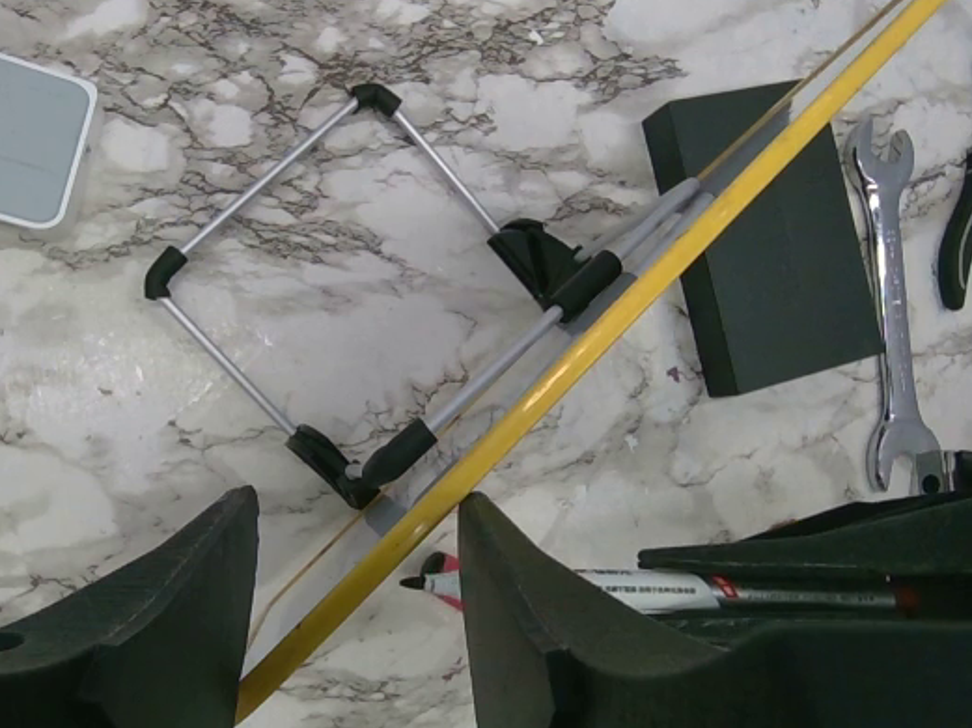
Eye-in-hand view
Ignoring sideways offset, the wrench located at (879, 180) is ahead of the fingertips along the approach axis by 0.301 m.
The arm's lateral step to align the jaws with the wrench is 0.298 m right.
